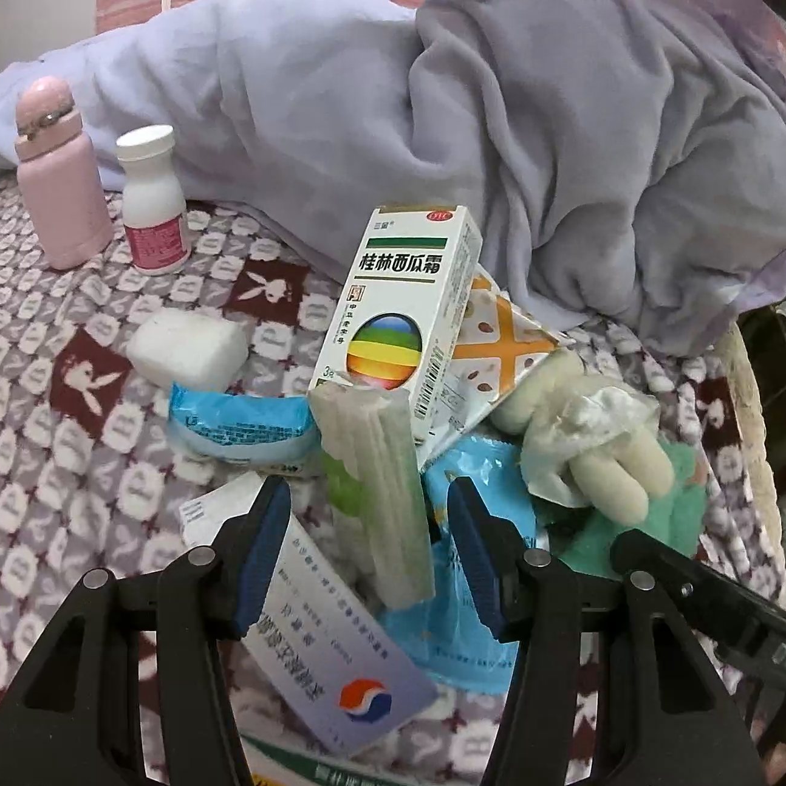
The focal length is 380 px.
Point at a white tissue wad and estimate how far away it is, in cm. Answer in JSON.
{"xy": [188, 350], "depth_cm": 16.8}
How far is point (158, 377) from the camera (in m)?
0.175
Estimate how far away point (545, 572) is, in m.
0.069
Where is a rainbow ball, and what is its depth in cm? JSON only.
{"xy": [403, 323], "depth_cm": 14.6}
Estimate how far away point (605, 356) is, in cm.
23.9
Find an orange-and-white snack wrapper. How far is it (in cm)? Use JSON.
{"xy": [501, 347], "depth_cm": 16.6}
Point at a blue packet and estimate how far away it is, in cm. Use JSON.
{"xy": [240, 426], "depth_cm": 14.4}
